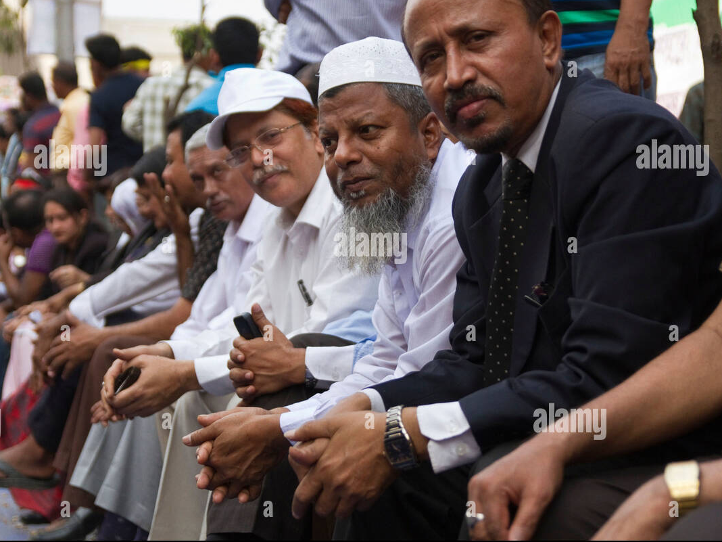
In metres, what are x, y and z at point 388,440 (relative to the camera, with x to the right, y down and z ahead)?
(0.07, 0.42, 2.56)

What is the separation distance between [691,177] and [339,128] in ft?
5.53

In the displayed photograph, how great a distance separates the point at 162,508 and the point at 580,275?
259 cm

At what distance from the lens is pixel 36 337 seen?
23.0 feet

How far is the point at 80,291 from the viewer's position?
22.9 ft

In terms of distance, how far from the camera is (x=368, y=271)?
151 inches

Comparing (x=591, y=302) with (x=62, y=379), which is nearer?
(x=591, y=302)

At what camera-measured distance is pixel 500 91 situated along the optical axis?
2857mm

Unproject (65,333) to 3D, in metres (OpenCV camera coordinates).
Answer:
(-1.71, 0.36, 5.99)

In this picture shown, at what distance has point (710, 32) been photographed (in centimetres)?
389

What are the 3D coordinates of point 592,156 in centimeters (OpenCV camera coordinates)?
(57, -28, 255)

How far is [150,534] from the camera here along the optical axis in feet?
14.5

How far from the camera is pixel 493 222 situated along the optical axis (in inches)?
115

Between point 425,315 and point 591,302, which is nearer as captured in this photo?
point 591,302

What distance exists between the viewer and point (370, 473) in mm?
2594

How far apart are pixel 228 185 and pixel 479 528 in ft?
11.9

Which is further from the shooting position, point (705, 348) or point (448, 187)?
point (448, 187)

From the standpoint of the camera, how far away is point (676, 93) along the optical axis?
9.25 meters

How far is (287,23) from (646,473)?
165 inches

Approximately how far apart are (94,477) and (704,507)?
4.21m

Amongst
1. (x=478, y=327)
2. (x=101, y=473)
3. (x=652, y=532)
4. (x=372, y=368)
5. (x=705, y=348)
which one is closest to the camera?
(x=652, y=532)

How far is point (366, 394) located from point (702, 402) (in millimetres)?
997

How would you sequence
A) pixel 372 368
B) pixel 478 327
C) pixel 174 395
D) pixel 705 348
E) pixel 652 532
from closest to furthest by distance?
pixel 652 532 → pixel 705 348 → pixel 478 327 → pixel 372 368 → pixel 174 395
